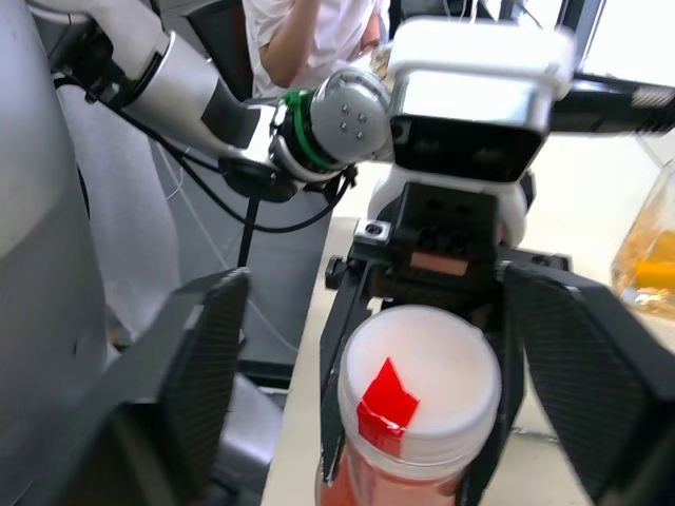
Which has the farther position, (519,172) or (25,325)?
(25,325)

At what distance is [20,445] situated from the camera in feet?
0.794

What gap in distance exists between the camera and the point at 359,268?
0.493 feet

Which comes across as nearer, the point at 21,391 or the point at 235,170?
the point at 21,391

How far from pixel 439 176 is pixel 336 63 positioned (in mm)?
1080

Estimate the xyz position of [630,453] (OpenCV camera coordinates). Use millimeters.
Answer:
(44, 31, 62)

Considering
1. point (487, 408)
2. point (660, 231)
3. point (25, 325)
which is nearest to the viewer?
point (487, 408)

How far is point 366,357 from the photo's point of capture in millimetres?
102

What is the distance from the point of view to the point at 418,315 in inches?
4.44

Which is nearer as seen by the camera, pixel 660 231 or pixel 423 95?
pixel 423 95

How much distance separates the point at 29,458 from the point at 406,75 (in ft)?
1.002

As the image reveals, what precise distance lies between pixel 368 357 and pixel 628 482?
0.178 feet

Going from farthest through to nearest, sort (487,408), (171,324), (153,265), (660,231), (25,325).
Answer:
1. (153,265)
2. (660,231)
3. (25,325)
4. (487,408)
5. (171,324)

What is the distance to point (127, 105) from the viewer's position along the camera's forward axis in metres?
0.279

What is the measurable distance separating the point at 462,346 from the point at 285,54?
3.226 feet

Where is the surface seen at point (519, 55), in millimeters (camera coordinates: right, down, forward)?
(45, -49, 104)

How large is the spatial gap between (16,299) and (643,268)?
42.4cm

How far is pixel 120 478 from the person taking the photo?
0.215 ft

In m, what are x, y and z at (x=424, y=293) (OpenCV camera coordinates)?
(0.030, 0.016, 0.144)

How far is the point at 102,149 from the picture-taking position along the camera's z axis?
0.646m

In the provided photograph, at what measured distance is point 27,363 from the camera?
23.5cm

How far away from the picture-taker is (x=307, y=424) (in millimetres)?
277
